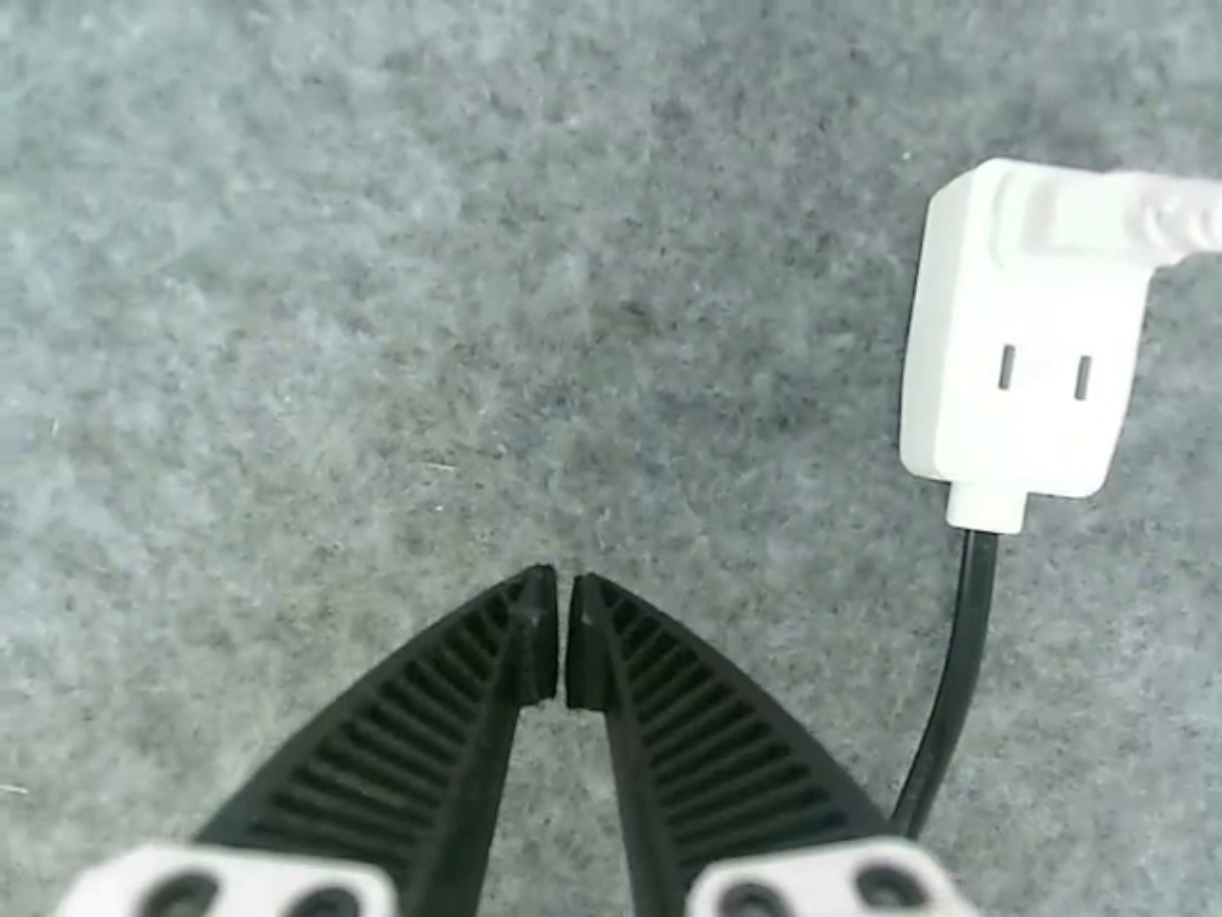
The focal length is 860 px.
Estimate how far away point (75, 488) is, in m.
0.145
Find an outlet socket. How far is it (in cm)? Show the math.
Location: (1024, 365)
Edge pixels: (1038, 492), (1079, 170)
Span in pixels = √((1079 - 1038)² + (492 - 170)²) = 325 px
True span ≈ 4.8 cm
Depth = focal length · true span / span in pixels = 860 · 4.8 / 325 = 12.7 cm
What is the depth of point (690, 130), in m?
0.146
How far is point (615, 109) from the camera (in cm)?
14.5
